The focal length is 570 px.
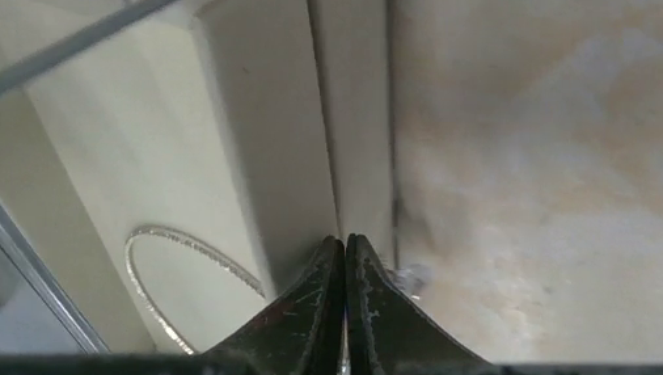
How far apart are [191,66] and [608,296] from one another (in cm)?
13.6

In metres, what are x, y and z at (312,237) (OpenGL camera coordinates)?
(-0.005, -0.013, -0.149)

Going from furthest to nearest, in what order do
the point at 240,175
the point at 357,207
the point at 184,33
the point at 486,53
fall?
1. the point at 357,207
2. the point at 486,53
3. the point at 240,175
4. the point at 184,33

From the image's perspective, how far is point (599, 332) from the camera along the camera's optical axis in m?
0.177

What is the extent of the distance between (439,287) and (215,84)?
0.443 ft

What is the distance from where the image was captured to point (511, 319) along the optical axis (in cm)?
19.7

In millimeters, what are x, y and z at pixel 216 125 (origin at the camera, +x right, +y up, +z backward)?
(-21, 12, -108)

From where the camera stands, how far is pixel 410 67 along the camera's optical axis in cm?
15.5

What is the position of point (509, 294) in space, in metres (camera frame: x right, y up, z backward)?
(0.060, -0.036, -0.190)

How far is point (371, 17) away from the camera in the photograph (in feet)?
0.453

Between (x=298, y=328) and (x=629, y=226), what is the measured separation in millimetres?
104

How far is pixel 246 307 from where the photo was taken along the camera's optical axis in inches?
5.98

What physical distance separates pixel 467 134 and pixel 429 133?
0.012 meters

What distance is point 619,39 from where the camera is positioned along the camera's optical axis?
0.389 ft

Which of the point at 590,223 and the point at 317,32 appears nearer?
the point at 317,32

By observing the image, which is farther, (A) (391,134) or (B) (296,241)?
(A) (391,134)

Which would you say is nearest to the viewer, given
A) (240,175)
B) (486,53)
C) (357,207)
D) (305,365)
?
(305,365)

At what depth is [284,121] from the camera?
0.122 m

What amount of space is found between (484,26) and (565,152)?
3.9cm

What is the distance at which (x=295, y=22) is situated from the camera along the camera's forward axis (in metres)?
0.114

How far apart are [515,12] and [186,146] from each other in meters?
0.080

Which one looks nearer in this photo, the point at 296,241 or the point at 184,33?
the point at 184,33

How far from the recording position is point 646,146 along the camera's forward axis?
0.130 m
